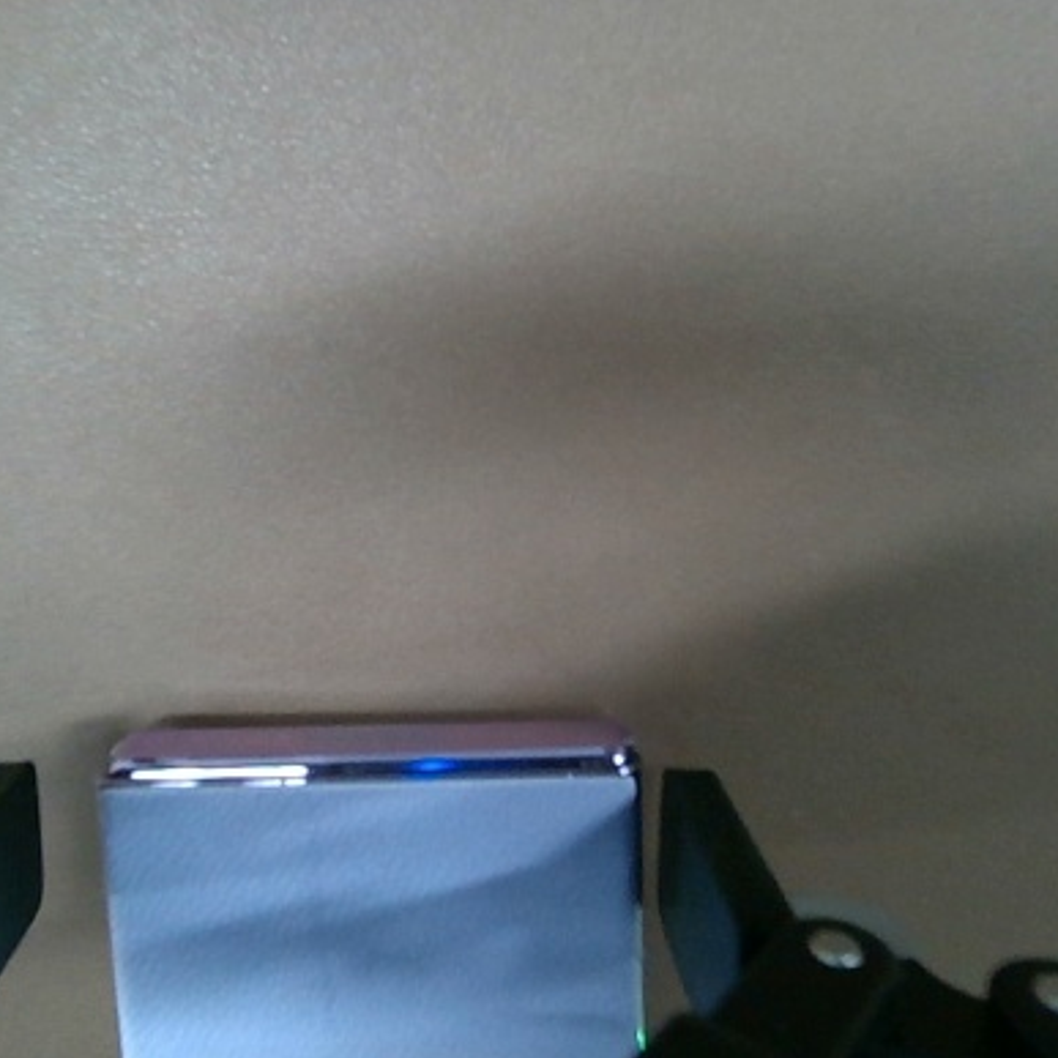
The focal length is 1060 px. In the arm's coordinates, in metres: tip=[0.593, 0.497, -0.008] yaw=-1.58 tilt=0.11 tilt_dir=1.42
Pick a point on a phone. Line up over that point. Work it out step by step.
Phone: at (370, 900)
Where the gripper would land: (360, 796)
Gap right in the picture: about 0.005 m
Gap up in the picture: about -0.006 m
Picture right, in the arm's axes = (cos(yaw), sin(yaw)) = (cos(-1.58), sin(-1.58)) = (-0.009, -1.000)
Picture up, in the arm's axes = (-sin(yaw), cos(yaw)) = (1.000, -0.009)
Move = gap right * picture right + gap up * picture up = 0.005 * (-0.009, -1.000) + (-0.006) * (1.000, -0.009) = (-0.006, -0.005) m
New position = tip + move = (0.593, 0.497) + (-0.006, -0.005) = (0.587, 0.492) m
Distance to move = sqrt((-0.006)^2 + (-0.005)^2) = 0.008 m
Lined up before moving (within 0.02 m)? 0.008 < 0.02, so yes
